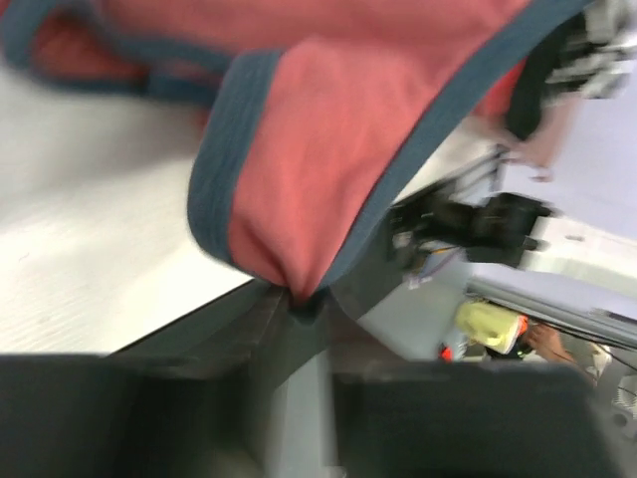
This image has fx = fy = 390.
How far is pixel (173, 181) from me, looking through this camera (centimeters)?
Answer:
Approx. 24.6 cm.
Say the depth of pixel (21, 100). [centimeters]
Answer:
Approx. 17.6 cm.
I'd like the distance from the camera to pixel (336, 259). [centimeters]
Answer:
Approx. 12.4 cm.
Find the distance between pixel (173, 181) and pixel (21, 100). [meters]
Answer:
Approx. 0.087 m.
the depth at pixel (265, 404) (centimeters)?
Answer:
Approx. 9.8 cm.
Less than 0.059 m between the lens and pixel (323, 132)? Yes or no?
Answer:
No.
